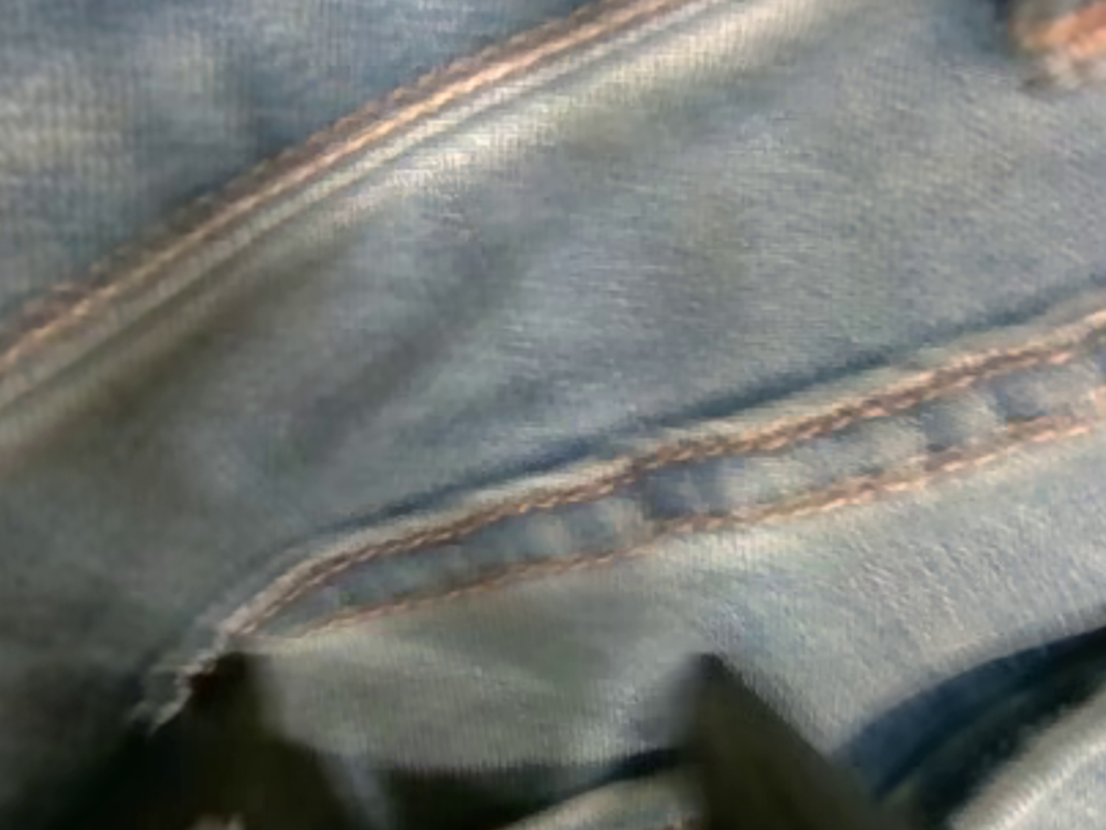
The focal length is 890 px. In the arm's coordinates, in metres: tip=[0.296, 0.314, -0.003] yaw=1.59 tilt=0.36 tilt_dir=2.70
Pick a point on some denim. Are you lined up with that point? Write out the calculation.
Denim: pixel (428, 302)
Spot straight below the gripper: (457, 648)
Error right in the picture ≈ -0.004 m
Error up in the picture ≈ 0.042 m
Picture right, in the arm's axes = (cos(yaw), sin(yaw)) = (cos(1.59), sin(1.59)) = (-0.019, 1.000)
Picture up, in the arm's axes = (-sin(yaw), cos(yaw)) = (-1.000, -0.019)
Move = error right × picture right + error up × picture up = -0.004 × (-0.019, 1.000) + 0.042 × (-1.000, -0.019) = (-0.042, -0.005) m
New position = tip + move = (0.296, 0.314) + (-0.042, -0.005) = (0.254, 0.309) m
Distance to move = √((-0.042)² + (-0.005)²) = 0.042 m
Lined up (within 0.02 m)? 0.042 ≥ 0.02, so no
